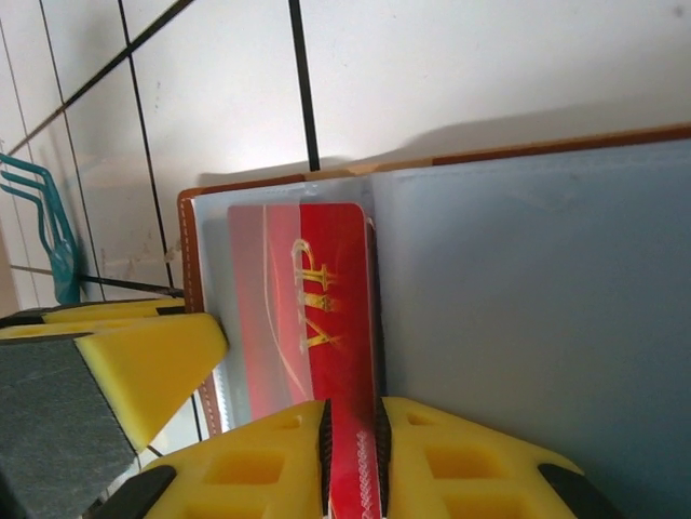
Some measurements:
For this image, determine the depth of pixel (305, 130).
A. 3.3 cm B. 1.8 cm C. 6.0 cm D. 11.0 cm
D. 11.0 cm

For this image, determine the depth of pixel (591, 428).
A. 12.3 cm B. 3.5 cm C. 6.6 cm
C. 6.6 cm

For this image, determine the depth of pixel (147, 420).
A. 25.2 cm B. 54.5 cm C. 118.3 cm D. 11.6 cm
D. 11.6 cm

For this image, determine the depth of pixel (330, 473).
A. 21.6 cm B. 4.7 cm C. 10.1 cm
C. 10.1 cm

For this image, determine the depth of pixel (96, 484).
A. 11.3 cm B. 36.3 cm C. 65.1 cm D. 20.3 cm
A. 11.3 cm

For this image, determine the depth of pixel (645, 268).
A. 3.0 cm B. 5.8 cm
B. 5.8 cm

